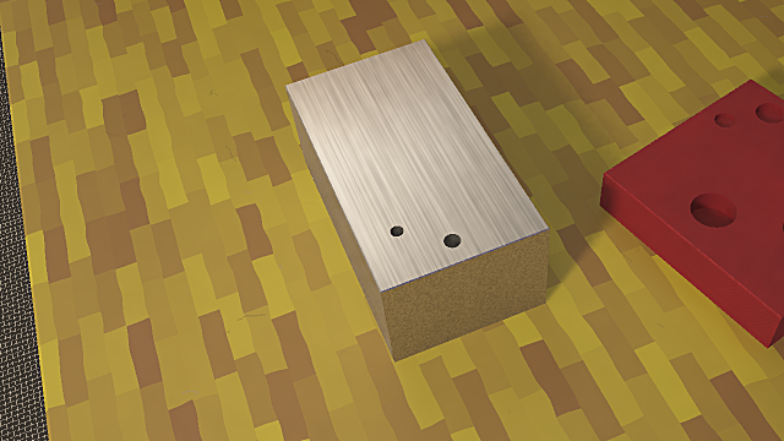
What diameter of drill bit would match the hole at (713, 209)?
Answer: 2.2cm
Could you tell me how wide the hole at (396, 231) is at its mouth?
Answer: 0.6cm
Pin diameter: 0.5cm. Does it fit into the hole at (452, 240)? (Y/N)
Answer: Y
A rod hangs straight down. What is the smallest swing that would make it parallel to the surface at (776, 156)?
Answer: 90 degrees
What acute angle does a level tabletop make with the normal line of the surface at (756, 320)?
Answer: 0 degrees
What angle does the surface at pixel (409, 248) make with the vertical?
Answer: 90 degrees
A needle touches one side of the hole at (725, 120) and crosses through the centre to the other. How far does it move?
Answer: 1.1cm
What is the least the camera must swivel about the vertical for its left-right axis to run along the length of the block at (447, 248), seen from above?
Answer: 69 degrees
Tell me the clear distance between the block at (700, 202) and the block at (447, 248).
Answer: 5.4cm
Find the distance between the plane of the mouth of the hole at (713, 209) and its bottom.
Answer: 1.2cm
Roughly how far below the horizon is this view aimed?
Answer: 51 degrees
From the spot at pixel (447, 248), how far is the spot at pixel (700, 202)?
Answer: 14.1cm
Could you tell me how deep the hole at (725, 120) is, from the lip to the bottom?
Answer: 0.4cm
